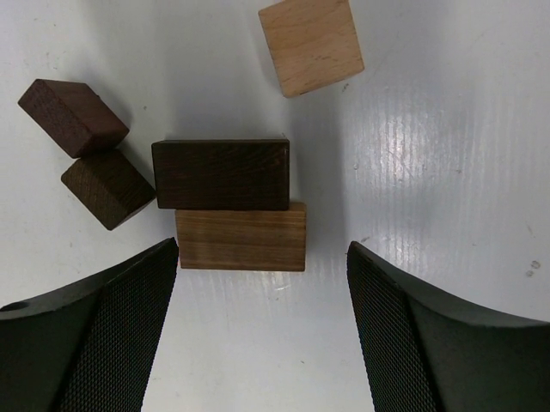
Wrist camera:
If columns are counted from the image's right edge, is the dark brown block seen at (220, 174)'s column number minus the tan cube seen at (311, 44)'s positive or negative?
positive
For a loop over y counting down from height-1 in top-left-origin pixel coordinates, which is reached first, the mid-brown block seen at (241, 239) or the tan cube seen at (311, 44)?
the mid-brown block
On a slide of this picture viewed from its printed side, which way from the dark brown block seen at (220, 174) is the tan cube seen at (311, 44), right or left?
right
